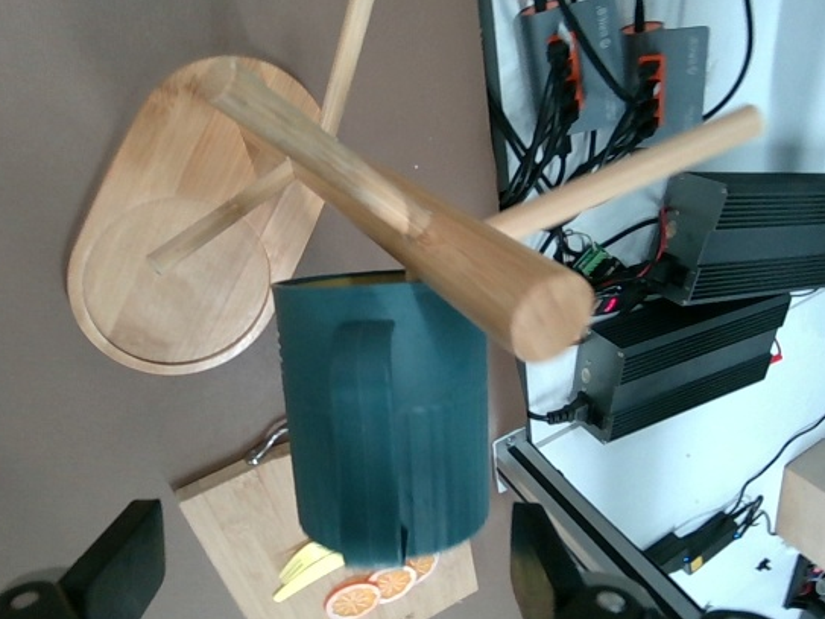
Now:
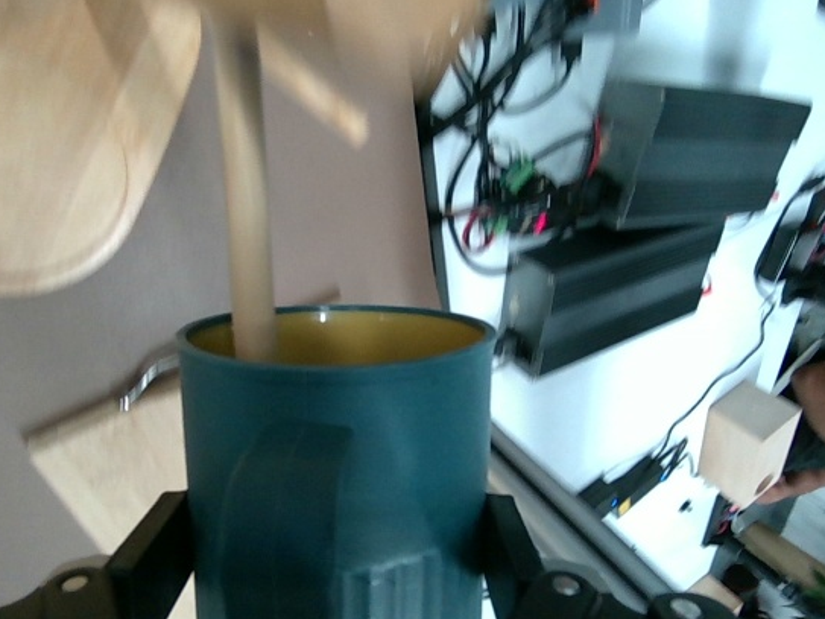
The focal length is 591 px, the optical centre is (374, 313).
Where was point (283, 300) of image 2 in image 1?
hidden
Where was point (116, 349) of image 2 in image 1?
[248, 416]
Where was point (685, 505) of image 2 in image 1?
[764, 564]
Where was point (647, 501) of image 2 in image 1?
[722, 557]
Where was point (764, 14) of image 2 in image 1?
out of view
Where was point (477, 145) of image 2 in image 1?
[554, 236]
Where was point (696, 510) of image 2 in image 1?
[775, 569]
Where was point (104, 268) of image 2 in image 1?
[244, 352]
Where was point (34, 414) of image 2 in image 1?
[182, 469]
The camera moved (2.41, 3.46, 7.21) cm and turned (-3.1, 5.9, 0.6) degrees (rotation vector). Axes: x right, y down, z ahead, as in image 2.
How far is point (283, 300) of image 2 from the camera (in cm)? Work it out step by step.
In image 1: hidden, so can't triangulate
Estimated depth ~ 43.9 cm
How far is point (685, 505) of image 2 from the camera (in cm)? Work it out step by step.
In image 1: (764, 564)
Lens distortion: small
Without the rotation = (764, 564) rotated by (3.1, -5.9, -0.6) degrees = (677, 510)
Parallax in x = 677 - 685 = -8 px, too small to triangulate
Estimated depth ~ 115.9 cm
